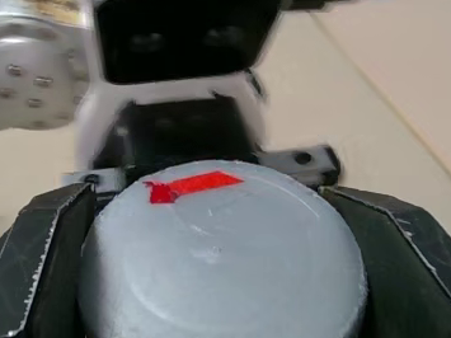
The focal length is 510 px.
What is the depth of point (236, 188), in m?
0.096
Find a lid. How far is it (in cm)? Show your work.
Position in the image: (220, 276)
Edges: (82, 273), (362, 315)
Size in pixels = √((362 − 82)² + (315 − 273)²) = 283 px
Physical size ≈ 4.4 cm
Depth = focal length × physical size ÷ size in pixels = 510 × 4.4 ÷ 283 = 7.9 cm
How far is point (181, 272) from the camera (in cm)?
8.0
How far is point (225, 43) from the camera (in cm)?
12.0
